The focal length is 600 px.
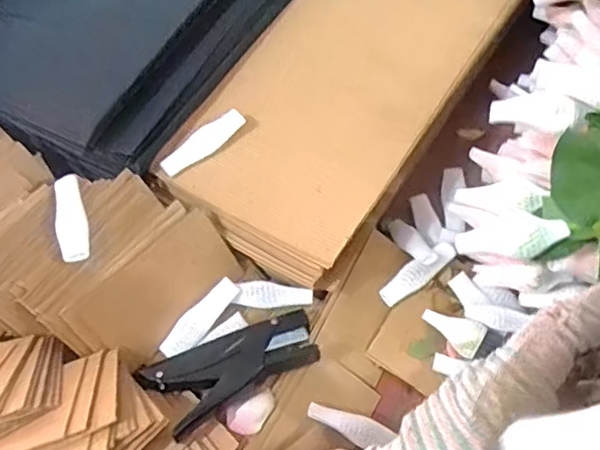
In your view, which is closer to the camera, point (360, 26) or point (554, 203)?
point (554, 203)

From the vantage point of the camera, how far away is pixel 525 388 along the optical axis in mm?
230

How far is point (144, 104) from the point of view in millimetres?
578

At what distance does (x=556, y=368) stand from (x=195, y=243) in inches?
15.03

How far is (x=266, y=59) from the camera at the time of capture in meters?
0.635

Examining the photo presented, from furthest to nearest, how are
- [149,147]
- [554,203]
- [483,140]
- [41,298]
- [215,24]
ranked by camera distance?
1. [483,140]
2. [215,24]
3. [149,147]
4. [41,298]
5. [554,203]

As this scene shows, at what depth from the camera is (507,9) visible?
676 mm

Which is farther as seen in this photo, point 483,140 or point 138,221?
point 483,140

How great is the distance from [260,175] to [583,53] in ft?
1.117

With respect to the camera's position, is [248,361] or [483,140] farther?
[483,140]

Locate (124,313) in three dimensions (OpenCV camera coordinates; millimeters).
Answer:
(-157, 79, 538)

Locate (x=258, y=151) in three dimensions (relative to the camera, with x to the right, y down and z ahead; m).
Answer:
(-0.040, -0.072, 0.590)

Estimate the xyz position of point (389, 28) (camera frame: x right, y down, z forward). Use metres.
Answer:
(0.099, -0.218, 0.666)

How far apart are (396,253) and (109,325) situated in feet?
0.960

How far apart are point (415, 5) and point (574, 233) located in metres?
0.347

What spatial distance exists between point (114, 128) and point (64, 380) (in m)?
0.231

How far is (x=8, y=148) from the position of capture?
56.0 centimetres

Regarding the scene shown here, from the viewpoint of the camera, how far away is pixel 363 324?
589 millimetres

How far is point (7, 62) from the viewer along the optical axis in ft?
2.081

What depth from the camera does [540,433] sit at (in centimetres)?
20.4

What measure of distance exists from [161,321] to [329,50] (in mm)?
331

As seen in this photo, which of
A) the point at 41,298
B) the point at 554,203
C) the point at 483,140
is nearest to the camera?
the point at 554,203

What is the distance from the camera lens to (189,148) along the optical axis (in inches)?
22.91
